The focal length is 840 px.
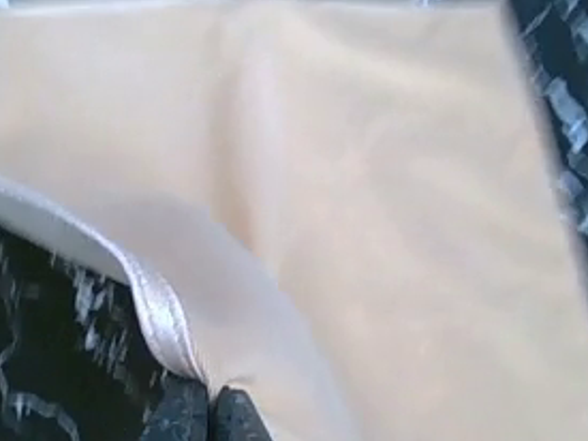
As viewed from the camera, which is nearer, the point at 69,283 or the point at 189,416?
the point at 189,416

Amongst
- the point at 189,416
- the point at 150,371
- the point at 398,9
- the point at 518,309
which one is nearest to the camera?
the point at 189,416

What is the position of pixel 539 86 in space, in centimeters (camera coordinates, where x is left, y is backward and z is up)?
(-17.5, -62.1, 9.4)

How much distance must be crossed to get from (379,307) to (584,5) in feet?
1.074

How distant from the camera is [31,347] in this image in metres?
0.432

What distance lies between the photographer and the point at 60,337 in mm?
440

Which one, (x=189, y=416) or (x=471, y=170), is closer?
(x=189, y=416)

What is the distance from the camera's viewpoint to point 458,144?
56.7cm

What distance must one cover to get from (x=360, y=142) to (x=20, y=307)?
0.773 ft

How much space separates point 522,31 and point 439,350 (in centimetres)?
27.1

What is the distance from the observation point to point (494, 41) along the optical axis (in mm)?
623

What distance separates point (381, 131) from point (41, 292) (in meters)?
0.240

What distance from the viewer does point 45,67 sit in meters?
0.493

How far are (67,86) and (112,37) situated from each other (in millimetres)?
48

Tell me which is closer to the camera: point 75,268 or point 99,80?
point 75,268

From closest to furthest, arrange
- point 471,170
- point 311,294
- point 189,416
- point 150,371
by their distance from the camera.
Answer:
point 189,416
point 150,371
point 311,294
point 471,170

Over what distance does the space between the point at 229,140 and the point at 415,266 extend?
13.7 centimetres

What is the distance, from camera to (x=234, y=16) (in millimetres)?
552

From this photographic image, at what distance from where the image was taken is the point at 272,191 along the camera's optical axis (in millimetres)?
504

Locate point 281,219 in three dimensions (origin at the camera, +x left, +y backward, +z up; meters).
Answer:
(0.008, -0.499, 0.000)

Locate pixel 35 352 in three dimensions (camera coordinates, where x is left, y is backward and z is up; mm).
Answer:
(138, -432, -70)

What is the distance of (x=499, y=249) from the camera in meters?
0.542

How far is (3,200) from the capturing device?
0.445 m
